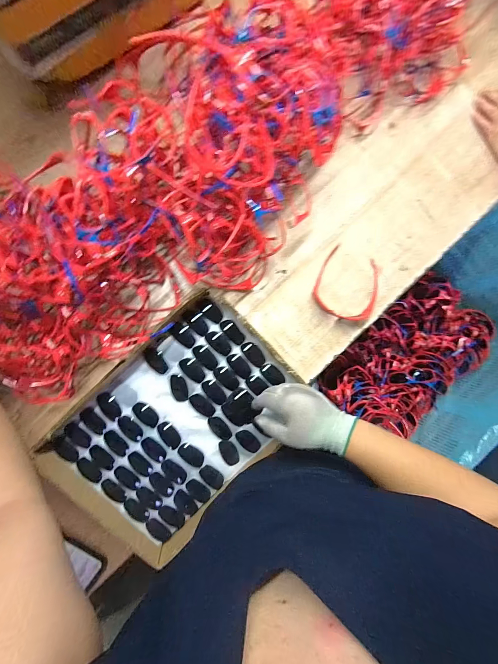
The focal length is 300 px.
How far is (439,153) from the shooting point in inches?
26.53

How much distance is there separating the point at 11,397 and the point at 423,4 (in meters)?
0.972

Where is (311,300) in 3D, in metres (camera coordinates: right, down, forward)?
(0.128, -0.060, 0.626)

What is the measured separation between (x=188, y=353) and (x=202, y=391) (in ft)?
0.251

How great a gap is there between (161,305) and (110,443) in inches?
10.88

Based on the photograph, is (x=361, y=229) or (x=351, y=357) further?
(x=351, y=357)

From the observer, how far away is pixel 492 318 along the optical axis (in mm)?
942

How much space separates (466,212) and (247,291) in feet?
1.658

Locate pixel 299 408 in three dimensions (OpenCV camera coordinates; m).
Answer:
(0.072, 0.111, 0.423)

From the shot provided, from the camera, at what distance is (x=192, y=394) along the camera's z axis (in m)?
0.571

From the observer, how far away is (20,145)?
0.573 meters

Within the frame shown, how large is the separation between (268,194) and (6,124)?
49.3 cm

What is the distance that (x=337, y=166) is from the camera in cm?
64.5

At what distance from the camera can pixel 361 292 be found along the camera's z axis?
0.634m

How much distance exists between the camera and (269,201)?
0.469 meters

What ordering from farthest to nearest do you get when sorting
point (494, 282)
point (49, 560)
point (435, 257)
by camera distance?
point (494, 282) > point (435, 257) > point (49, 560)

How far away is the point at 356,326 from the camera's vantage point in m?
0.638

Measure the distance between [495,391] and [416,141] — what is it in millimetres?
656

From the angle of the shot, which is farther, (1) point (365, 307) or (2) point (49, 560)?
(1) point (365, 307)

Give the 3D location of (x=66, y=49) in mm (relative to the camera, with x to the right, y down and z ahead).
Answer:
(-299, -459, 540)

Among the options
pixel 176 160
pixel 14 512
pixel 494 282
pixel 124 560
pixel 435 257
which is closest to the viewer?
pixel 14 512

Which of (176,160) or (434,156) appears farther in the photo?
(434,156)

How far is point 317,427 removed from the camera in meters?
0.414
